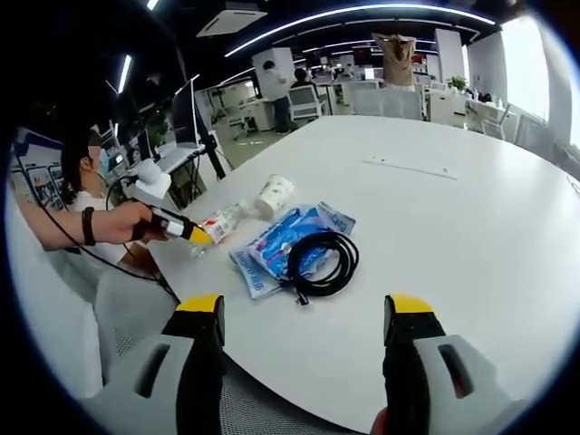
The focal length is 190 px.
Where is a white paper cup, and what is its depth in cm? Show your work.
Location: (276, 190)
Edges: (260, 215), (285, 178)
Size in the image = √((285 − 260)² + (215 − 178)²) = 45 px
Actual size ≈ 10.0 cm
Depth = focal length × actual size / size in the image = 190 × 10.0 / 45 = 42.2 cm
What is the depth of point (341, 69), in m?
3.668
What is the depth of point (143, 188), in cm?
25.5
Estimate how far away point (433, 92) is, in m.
1.932
